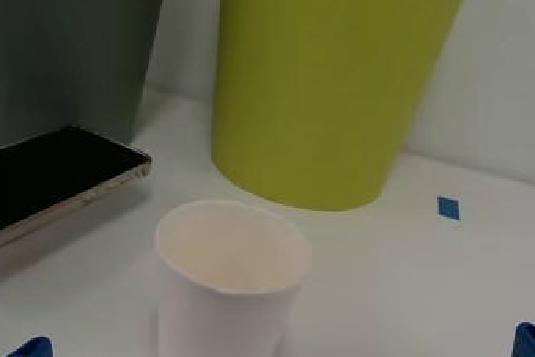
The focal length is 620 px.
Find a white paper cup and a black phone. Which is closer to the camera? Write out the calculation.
White paper cup: at (228, 301), depth ~ 25.1 cm
Black phone: at (18, 187), depth ~ 36.3 cm
Comparison: 25.1 < 36.3
Answer: white paper cup
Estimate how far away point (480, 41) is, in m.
0.581
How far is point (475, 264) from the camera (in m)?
0.467
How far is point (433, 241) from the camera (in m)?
0.486
